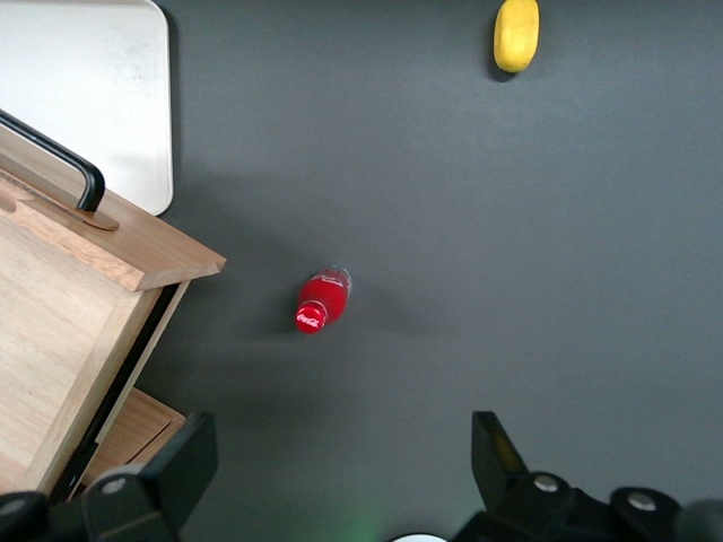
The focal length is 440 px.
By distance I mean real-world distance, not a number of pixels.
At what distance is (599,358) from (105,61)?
778mm

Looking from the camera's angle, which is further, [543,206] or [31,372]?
[543,206]

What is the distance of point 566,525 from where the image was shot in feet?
0.284

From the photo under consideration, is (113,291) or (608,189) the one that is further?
(608,189)

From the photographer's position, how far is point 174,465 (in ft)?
0.368

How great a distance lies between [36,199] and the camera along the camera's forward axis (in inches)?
10.11

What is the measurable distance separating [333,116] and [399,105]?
0.283 feet

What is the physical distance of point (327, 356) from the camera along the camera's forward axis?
0.615 metres

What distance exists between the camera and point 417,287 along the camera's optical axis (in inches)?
23.57

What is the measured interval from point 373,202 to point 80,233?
38.4 cm

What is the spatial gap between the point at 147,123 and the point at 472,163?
1.420 ft

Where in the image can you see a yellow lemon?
(515,35)

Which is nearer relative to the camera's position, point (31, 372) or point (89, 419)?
point (89, 419)

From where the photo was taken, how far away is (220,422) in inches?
24.90

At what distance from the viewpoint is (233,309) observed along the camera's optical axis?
0.608 m

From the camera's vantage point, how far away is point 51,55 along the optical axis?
559mm

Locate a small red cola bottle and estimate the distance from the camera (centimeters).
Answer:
[322,303], 43.3 centimeters

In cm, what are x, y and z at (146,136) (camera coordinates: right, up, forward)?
(-29.2, 18.0, 57.3)

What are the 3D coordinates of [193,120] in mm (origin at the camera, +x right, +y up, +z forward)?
(-228, 200, 570)
